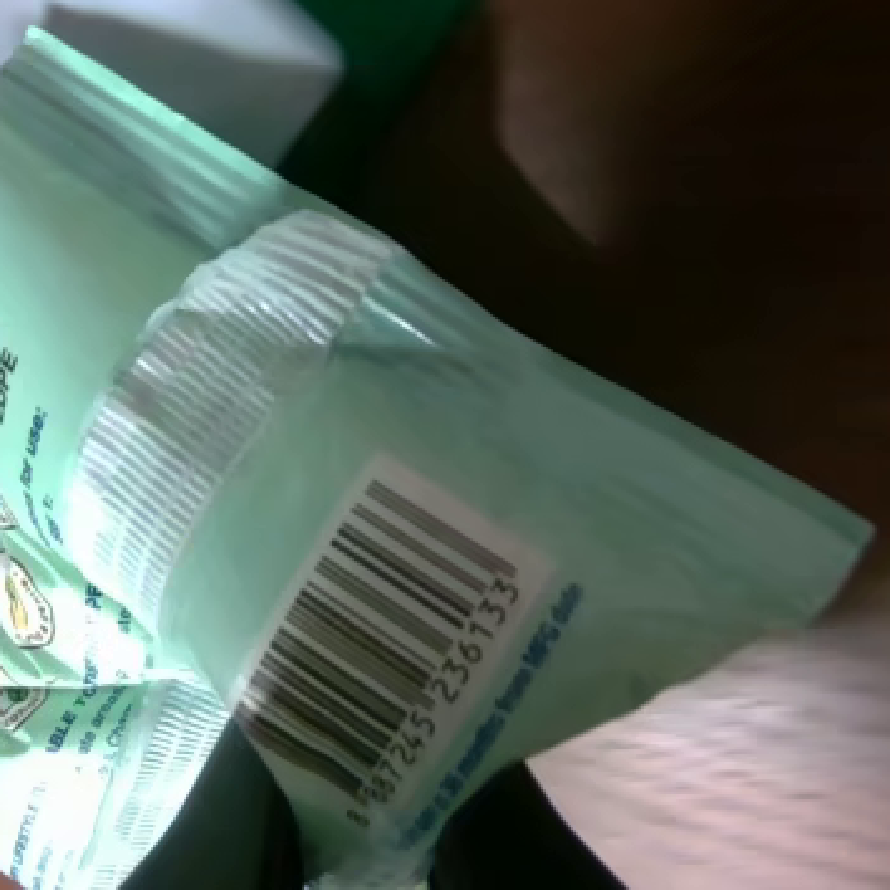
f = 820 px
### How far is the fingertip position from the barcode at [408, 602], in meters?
about 0.038 meters

